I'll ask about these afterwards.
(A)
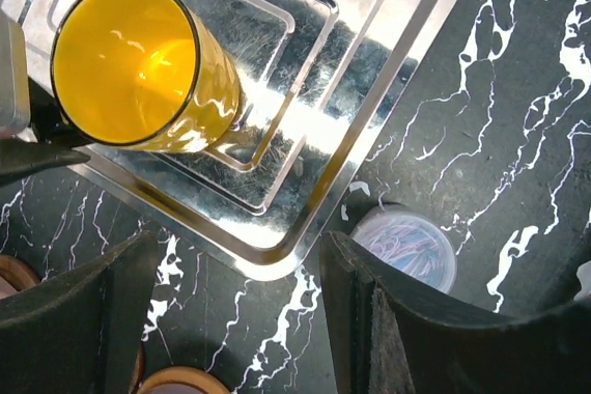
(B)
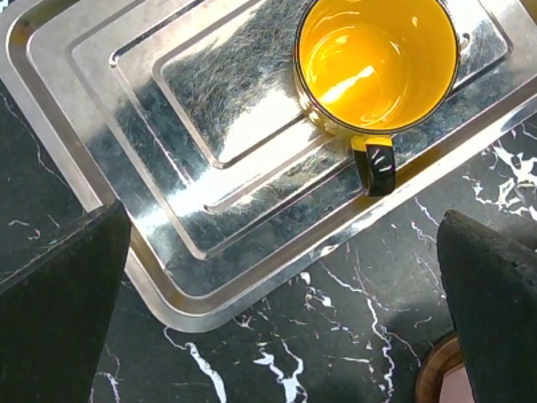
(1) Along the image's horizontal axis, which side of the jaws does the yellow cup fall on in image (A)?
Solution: Left.
